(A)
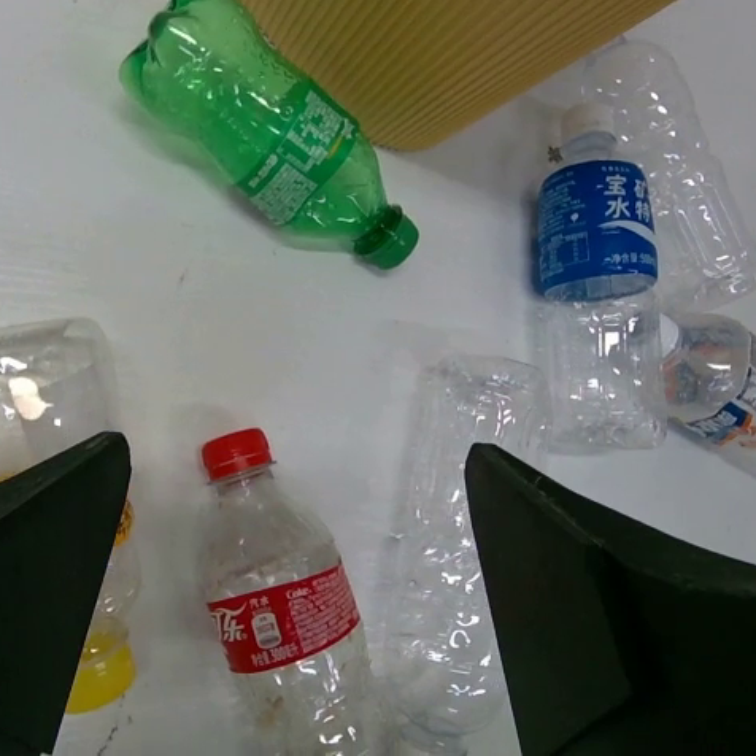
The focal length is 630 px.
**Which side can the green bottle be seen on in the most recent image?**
left

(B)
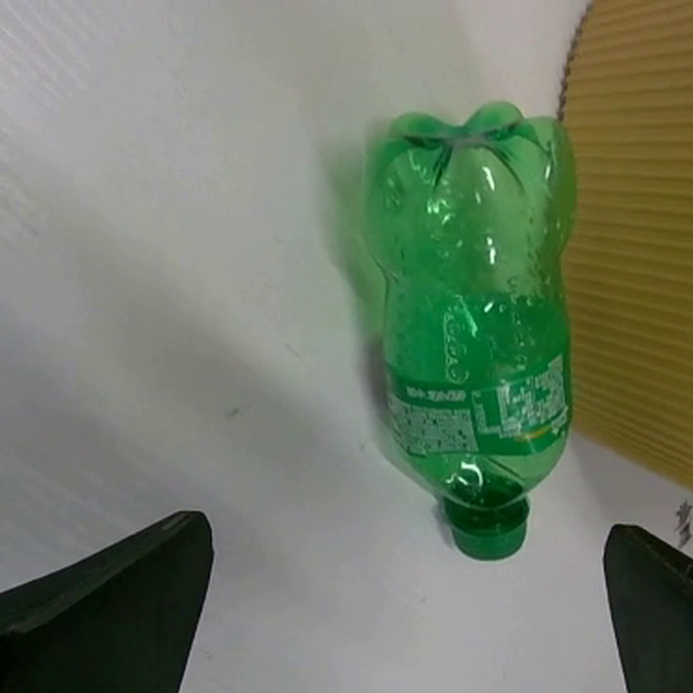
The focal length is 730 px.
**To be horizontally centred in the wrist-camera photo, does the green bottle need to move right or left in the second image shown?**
left

